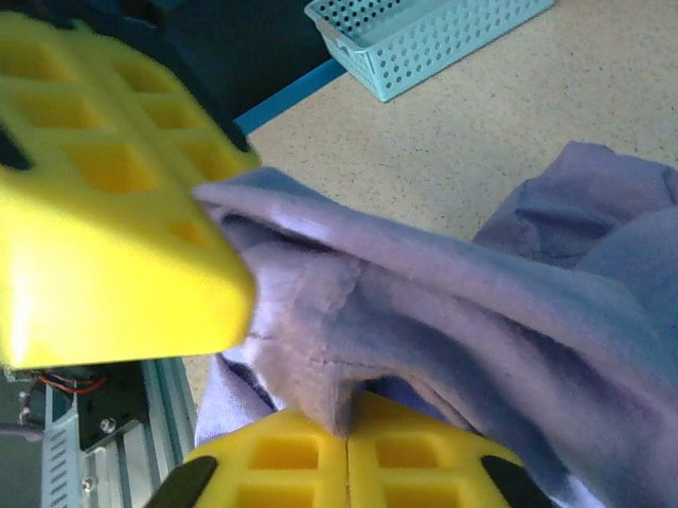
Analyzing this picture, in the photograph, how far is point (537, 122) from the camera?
1.455 feet

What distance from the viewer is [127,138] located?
0.067 meters

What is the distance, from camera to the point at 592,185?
0.349 meters

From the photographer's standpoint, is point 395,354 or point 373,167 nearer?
point 395,354

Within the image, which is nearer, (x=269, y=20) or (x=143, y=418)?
(x=143, y=418)

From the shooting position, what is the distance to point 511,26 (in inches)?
21.30

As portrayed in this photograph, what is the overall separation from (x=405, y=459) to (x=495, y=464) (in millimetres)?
17

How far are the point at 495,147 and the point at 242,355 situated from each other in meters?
0.436

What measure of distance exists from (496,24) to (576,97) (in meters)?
0.162

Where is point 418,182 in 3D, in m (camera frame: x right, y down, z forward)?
(0.085, -0.082, 0.451)

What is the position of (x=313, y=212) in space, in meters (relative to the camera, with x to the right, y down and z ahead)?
(-0.004, -0.008, 0.068)

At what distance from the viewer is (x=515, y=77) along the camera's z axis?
495 millimetres

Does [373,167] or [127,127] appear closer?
[127,127]

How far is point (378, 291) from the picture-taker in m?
0.070

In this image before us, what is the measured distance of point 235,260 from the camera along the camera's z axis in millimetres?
66

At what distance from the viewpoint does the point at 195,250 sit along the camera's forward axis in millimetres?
62

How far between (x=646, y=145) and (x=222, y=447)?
0.460m

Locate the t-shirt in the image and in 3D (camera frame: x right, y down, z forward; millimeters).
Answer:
(350,318), at (2, 10, 66)
